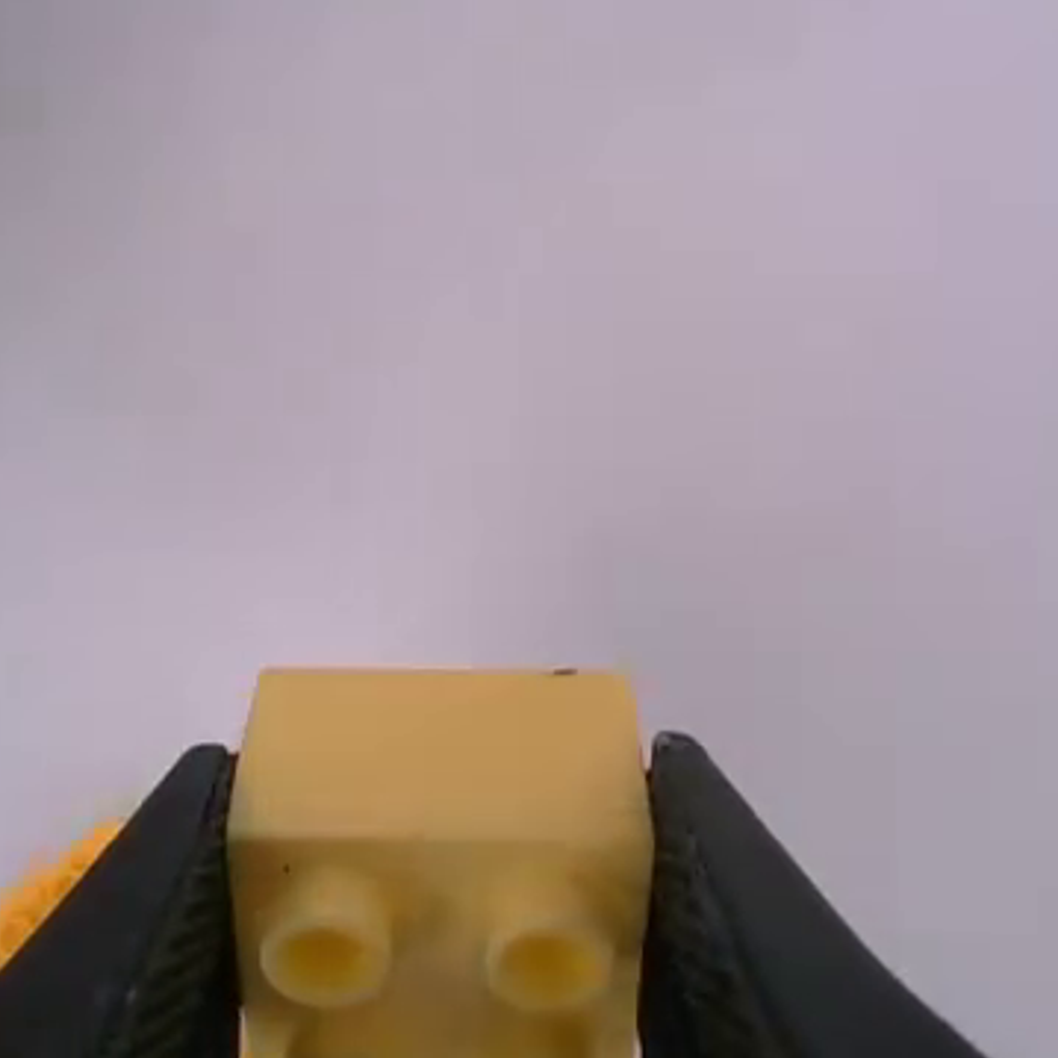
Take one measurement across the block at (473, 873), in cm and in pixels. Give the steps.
Physical size ≈ 3.0 cm
Edge pixels: (231, 873), (646, 873)
Size in pixels = 646 - 231 = 415 px
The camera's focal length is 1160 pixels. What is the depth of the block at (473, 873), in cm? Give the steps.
Depth = focal length · physical size / size in pixels = 1160 · 3.0 / 415 = 8.4 cm
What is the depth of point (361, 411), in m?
0.29
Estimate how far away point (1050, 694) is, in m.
0.26
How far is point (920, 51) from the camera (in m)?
0.29
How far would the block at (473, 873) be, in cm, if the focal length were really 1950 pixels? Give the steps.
Depth = focal length · physical size / size in pixels = 1950 · 3.0 / 415 = 14.1 cm
